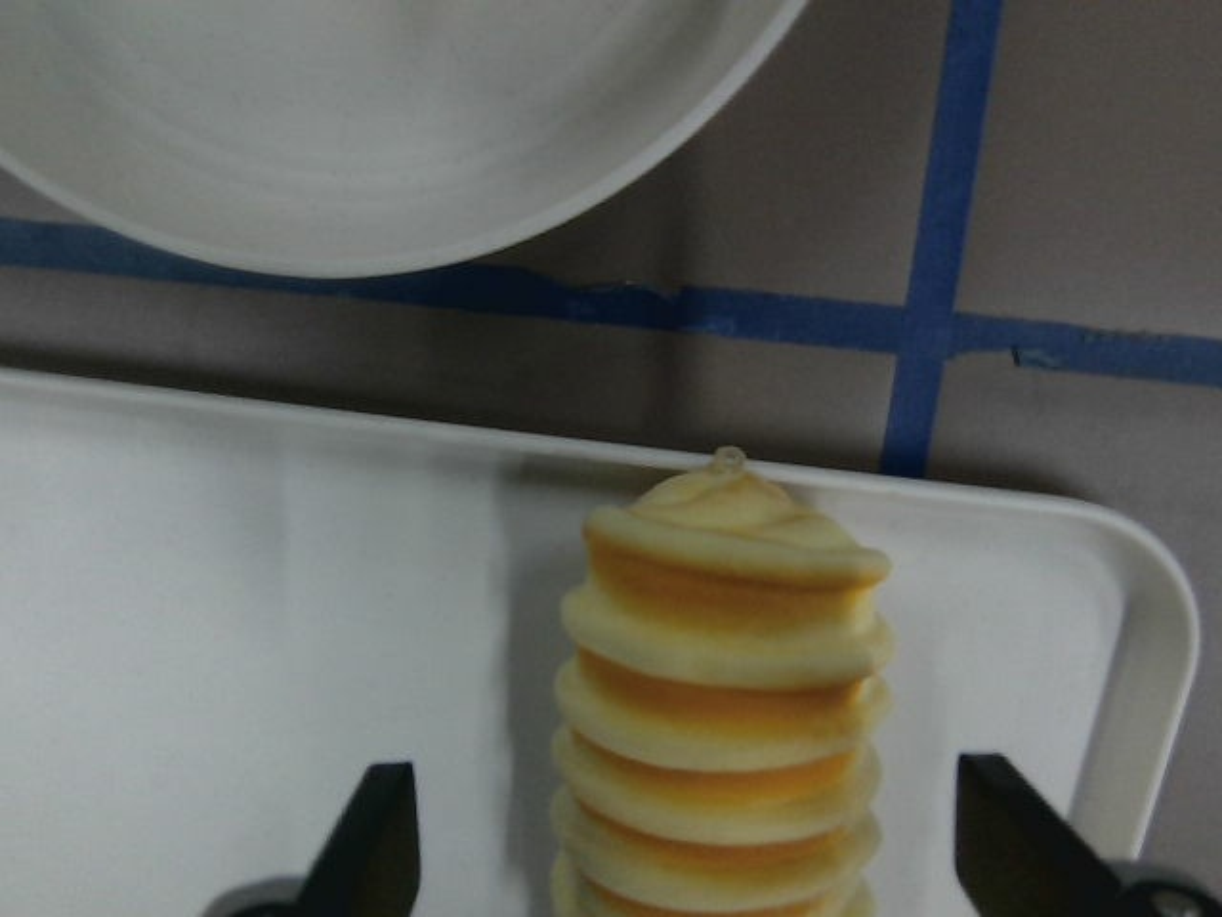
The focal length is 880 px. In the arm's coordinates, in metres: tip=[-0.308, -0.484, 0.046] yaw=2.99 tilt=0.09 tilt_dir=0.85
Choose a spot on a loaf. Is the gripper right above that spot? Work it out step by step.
Loaf: at (726, 688)
Where the gripper would land: (682, 784)
Gap right in the picture ≈ 0.007 m
Gap up in the picture ≈ 0.019 m
Picture right, in the arm's axes = (cos(yaw), sin(yaw)) = (cos(2.99), sin(2.99)) = (-0.989, 0.151)
Picture up, in the arm's axes = (-sin(yaw), cos(yaw)) = (-0.151, -0.989)
Move = gap right * picture right + gap up * picture up = 0.007 * (-0.989, 0.151) + 0.019 * (-0.151, -0.989) = (-0.010, -0.018) m
New position = tip + move = (-0.308, -0.484) + (-0.010, -0.018) = (-0.318, -0.502) m
Length of the move = sqrt((-0.010)^2 + (-0.018)^2) = 0.021 m
Lined up (within 0.02 m)? 0.021 >= 0.02, so no
